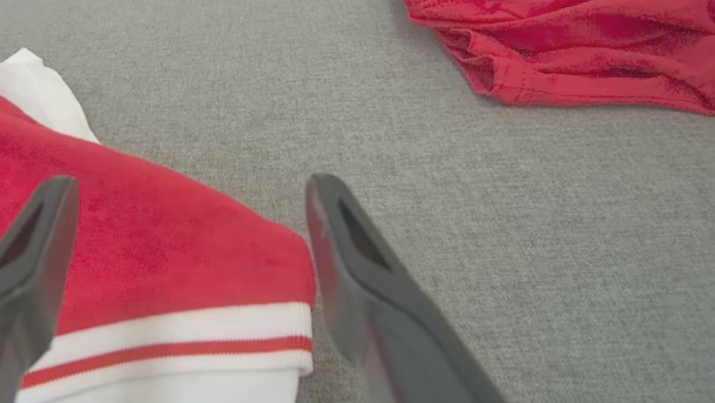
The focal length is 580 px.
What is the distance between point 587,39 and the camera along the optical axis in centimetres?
25.4

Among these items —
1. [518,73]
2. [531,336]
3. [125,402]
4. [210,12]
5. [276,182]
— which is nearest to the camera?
[125,402]

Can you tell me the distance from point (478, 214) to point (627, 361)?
0.196 feet

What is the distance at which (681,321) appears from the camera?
18.8cm

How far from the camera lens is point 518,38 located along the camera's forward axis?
0.26 m

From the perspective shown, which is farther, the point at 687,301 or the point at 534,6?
the point at 534,6

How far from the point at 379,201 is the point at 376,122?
4.3 centimetres

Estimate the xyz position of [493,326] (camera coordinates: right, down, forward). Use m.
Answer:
(0.038, 0.036, 0.179)

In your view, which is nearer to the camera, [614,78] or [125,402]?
[125,402]

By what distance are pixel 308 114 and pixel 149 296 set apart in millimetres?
109

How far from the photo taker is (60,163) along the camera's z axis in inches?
6.11

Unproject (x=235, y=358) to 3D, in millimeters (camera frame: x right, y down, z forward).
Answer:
(-34, 45, 160)

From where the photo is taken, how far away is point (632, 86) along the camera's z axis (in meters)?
0.25

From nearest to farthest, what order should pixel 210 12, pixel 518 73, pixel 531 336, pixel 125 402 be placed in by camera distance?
pixel 125 402
pixel 531 336
pixel 518 73
pixel 210 12

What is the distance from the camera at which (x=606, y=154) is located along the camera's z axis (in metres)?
0.23

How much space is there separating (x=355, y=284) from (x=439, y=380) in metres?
0.02

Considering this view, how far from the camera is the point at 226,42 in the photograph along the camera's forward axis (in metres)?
0.28

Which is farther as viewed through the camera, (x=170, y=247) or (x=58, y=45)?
(x=58, y=45)

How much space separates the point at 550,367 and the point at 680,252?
0.07m

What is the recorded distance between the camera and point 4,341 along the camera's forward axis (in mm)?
69

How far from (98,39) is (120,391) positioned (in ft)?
0.67

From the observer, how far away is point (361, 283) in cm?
8.8

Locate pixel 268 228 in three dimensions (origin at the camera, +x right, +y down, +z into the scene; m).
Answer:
(-0.026, 0.008, 0.170)
